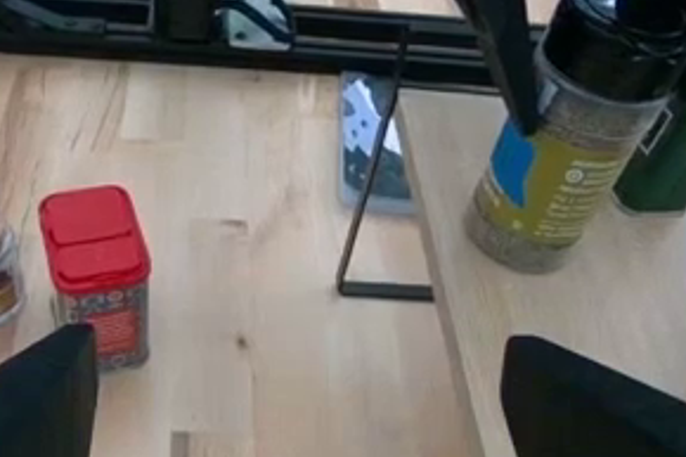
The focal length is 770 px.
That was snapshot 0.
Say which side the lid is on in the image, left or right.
Left
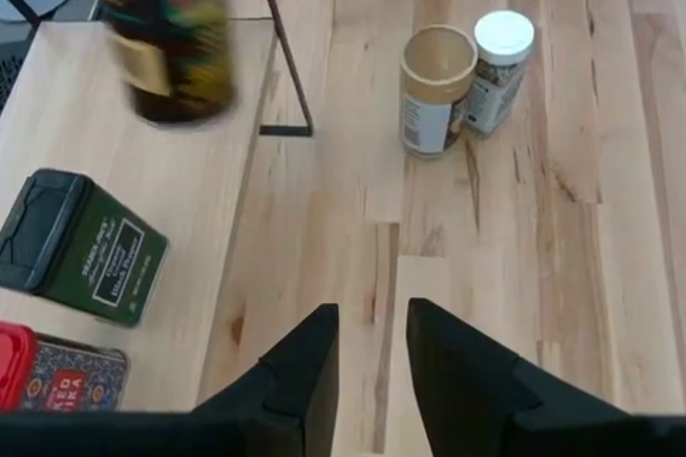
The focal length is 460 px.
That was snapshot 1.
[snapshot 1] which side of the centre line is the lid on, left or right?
Left
